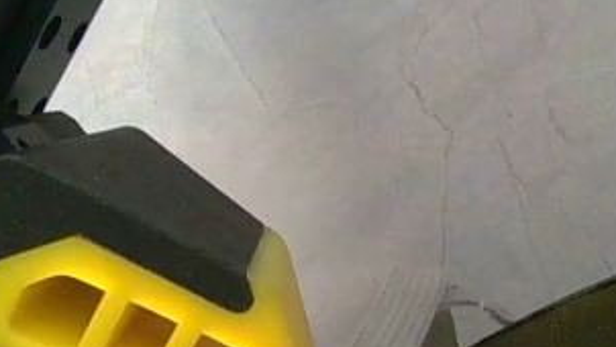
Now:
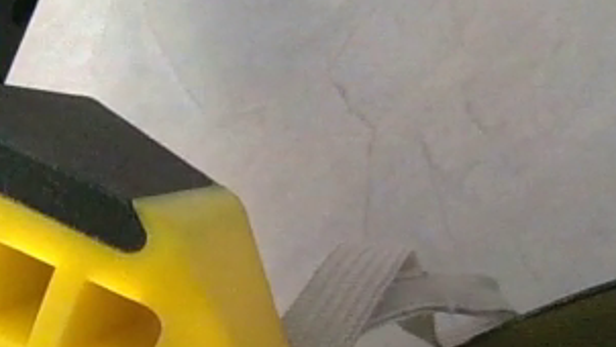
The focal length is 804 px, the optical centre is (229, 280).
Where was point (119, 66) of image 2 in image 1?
[175, 48]
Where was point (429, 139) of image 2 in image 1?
[510, 144]
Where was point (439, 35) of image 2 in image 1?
[520, 38]
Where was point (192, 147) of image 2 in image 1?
[256, 139]
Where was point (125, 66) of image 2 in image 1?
[181, 48]
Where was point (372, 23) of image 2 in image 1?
[448, 20]
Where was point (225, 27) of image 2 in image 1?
[289, 14]
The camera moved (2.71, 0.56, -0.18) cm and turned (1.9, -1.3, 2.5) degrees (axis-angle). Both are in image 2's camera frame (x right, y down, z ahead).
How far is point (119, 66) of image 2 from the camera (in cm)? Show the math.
Match in image 1: (175, 48)
Lens distortion: small
Corrected for the turn = (175, 48) rotated by (-1.9, 1.3, -2.5) degrees = (184, 79)
Disparity in x = 184 − 119 = 65 px
Pixels from centre = 184 − 229 = -45 px
Depth = (focal length × move right − pixels from centre × move ahead) ÷ disparity = (804 × 2.71 − (-45) × (-0.18)) ÷ 65 = (2178.84 − 8.1) ÷ 65 = 2170.74 ÷ 65 = 33.4 cm
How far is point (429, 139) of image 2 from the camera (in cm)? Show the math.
Match in image 1: (510, 144)
Lens distortion: small
Corrected for the turn = (510, 144) rotated by (-1.9, 1.3, -2.5) degrees = (523, 158)
Disparity in x = 523 − 429 = 94 px
Pixels from centre = 523 − 229 = 294 px
Depth = (focal length × move right − pixels from centre × move ahead) ÷ disparity = (804 × 2.71 − 294 × (-0.18)) ÷ 94 = (2178.84 − (-52.92)) ÷ 94 = 2231.76 ÷ 94 = 23.7 cm
